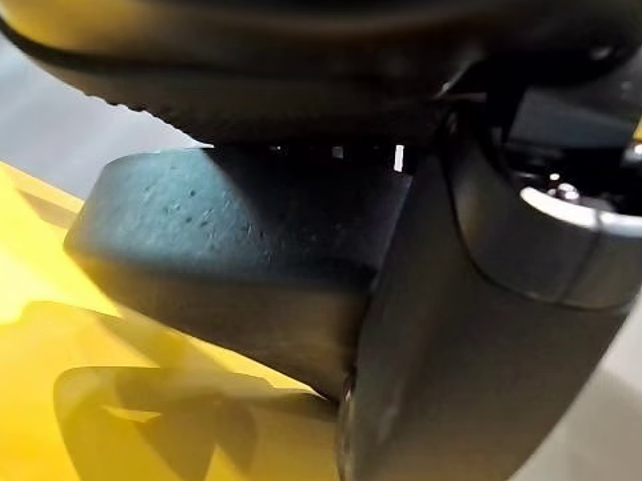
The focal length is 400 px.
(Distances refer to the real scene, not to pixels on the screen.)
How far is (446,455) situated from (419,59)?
65 mm

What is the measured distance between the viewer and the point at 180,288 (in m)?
0.093

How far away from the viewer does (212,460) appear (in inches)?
4.36

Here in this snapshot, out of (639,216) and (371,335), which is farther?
(371,335)

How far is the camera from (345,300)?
0.076 m

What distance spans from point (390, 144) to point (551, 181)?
0.112 feet

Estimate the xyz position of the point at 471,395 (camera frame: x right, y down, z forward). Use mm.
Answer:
(23, 24, 62)

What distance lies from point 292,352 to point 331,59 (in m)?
0.065

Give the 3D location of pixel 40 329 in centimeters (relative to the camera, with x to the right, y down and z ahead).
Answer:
(-8.1, 2.6, 12.3)

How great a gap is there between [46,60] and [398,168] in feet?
0.214

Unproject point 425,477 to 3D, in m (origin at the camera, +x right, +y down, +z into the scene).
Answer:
(0.019, 0.044, 0.076)

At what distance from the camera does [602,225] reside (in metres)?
0.045

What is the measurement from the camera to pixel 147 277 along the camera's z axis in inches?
3.83

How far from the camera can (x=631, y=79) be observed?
0.157ft

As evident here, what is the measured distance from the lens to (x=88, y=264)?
0.109 metres

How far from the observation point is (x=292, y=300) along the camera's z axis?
0.081 meters

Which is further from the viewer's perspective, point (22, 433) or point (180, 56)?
point (22, 433)

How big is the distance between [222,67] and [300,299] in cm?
4.4

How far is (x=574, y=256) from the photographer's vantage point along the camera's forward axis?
0.156ft
